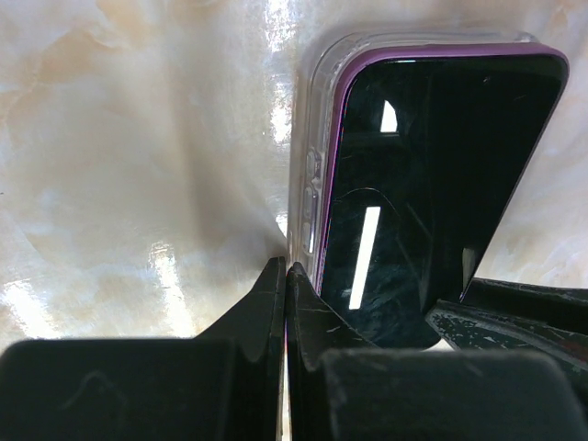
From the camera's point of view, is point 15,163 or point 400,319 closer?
point 15,163

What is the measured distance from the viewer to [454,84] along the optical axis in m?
0.11

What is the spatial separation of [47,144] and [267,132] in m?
0.06

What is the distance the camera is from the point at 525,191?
18.5 centimetres

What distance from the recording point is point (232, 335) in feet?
0.26

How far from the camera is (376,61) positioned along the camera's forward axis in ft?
0.33

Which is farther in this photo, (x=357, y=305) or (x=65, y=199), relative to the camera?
(x=357, y=305)

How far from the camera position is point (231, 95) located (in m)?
0.11

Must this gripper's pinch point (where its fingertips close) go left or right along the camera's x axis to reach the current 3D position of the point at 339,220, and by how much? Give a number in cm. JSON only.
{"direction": "right", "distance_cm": 1.8}

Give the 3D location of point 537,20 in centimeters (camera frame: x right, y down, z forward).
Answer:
(7.9, -6.5, 13.0)

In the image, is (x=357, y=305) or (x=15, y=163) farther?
(x=357, y=305)

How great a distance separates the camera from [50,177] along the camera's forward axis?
100mm

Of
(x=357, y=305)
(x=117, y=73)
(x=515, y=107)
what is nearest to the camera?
(x=117, y=73)

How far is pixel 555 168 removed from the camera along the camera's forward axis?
18.3cm

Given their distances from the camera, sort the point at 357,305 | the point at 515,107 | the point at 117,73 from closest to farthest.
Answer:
the point at 117,73
the point at 515,107
the point at 357,305

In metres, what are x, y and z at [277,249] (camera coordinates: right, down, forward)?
(-0.006, 0.011, 0.146)

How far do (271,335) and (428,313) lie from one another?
0.364 ft

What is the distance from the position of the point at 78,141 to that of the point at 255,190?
2.06 inches

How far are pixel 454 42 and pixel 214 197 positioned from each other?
84 millimetres

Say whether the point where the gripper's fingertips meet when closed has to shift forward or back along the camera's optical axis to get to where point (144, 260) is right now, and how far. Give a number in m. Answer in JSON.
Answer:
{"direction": "back", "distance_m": 0.023}

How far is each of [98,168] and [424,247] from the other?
11.0cm

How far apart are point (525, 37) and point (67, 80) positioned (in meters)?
0.14

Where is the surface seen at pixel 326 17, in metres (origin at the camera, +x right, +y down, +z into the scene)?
(0.008, -0.053, 0.103)

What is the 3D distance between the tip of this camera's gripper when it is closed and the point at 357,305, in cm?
3.3

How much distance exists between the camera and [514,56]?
109 millimetres

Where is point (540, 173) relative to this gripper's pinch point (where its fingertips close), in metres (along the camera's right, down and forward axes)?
(0.115, -0.041, 0.032)

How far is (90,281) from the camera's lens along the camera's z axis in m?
0.12
